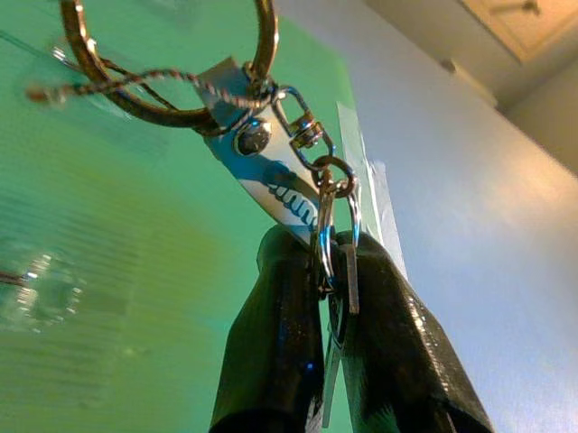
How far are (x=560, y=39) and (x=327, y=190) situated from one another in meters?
1.141

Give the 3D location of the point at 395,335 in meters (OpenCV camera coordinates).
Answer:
(0.019, 0.022, 0.063)

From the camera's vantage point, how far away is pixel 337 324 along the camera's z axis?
0.072m

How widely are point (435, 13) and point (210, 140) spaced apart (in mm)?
939

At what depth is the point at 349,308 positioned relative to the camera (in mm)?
67

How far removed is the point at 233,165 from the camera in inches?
2.99

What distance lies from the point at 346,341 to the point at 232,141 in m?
0.046

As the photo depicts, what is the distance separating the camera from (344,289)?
0.071 meters

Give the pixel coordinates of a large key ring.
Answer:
(161, 115)

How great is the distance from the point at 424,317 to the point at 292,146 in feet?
0.141

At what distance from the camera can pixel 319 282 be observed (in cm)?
7.5

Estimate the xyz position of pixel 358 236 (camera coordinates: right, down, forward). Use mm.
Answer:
(16, 6, 81)

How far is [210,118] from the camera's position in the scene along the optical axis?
7.4 centimetres

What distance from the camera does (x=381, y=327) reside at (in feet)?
0.210

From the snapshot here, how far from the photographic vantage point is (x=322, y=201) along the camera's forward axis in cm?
7.9

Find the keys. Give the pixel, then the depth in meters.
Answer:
[330, 262], 0.077 meters
